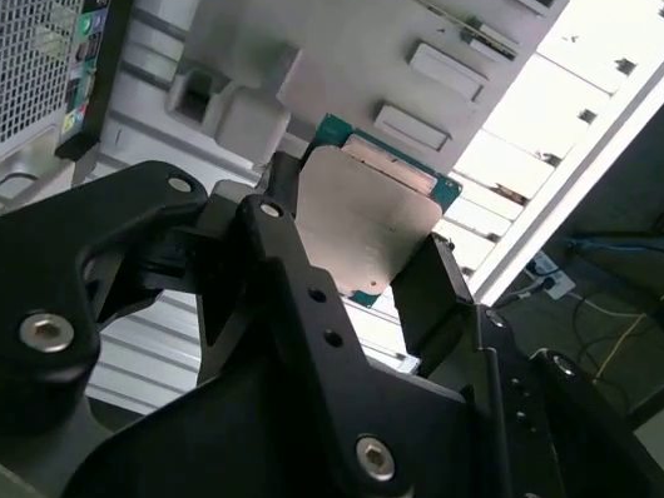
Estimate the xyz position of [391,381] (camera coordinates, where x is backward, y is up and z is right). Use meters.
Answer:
(-0.090, -0.024, 0.011)

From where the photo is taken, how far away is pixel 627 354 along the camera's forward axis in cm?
158.2

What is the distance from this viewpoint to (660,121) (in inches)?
46.37

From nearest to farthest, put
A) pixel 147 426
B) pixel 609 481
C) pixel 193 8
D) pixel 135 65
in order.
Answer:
pixel 147 426
pixel 609 481
pixel 193 8
pixel 135 65

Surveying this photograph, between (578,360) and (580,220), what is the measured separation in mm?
536

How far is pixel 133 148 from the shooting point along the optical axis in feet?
1.29

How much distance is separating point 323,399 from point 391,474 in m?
0.01

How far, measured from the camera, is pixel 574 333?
1538mm

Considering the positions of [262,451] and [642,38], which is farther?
[642,38]

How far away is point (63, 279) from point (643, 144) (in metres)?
1.41

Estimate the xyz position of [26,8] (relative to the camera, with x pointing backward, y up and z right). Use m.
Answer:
(-0.232, 0.117, -0.147)

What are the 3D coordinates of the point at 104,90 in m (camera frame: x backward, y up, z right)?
(-0.351, 0.114, -0.164)

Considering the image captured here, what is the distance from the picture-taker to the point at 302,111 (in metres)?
0.37

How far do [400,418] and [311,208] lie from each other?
0.08 meters

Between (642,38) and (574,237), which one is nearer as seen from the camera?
(642,38)

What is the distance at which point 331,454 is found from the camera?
0.06 meters

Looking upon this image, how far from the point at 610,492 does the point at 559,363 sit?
3.0cm

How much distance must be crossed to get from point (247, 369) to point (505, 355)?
5.7 centimetres

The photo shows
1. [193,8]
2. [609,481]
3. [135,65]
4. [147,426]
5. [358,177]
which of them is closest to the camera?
[147,426]

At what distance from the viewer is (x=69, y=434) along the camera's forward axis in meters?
0.06

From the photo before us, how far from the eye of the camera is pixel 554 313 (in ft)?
4.91

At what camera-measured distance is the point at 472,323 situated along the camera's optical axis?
119 mm

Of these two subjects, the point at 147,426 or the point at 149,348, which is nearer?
the point at 147,426
